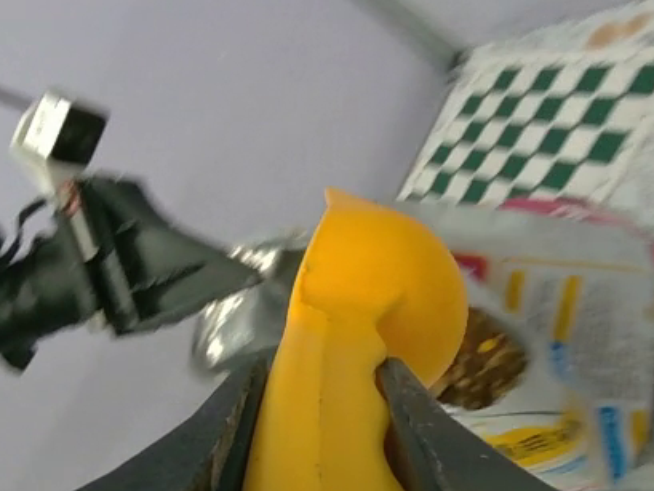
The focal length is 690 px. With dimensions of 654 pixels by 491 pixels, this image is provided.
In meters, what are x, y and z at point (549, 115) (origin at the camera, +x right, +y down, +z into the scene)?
(0.239, -0.139, 0.751)

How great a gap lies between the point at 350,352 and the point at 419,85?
37.03 inches

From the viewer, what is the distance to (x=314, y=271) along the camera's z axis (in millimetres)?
168

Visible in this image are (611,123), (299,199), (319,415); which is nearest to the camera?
(319,415)

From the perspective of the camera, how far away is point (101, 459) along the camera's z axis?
0.864m

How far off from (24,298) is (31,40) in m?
0.475

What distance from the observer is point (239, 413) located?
0.106 metres

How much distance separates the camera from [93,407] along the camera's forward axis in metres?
0.855

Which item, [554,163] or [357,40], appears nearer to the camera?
[554,163]

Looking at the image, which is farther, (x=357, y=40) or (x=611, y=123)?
(x=357, y=40)

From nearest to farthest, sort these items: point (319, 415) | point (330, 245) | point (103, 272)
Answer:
point (319, 415), point (330, 245), point (103, 272)

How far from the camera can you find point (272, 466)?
0.096 metres

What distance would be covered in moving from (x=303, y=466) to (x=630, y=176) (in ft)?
1.950

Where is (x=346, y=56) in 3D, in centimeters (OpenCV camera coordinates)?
(2.6, -26.1, 97.6)

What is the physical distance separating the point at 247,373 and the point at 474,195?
69.3cm

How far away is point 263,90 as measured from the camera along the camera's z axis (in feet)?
3.035

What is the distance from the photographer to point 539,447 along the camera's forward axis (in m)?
0.338

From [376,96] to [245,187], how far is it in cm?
23.7

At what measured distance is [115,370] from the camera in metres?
0.864

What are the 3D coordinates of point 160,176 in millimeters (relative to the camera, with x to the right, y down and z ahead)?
(-209, -85, 873)

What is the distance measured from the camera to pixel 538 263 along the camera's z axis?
0.382 meters

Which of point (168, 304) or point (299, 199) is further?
point (299, 199)

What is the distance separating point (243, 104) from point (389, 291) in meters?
0.779
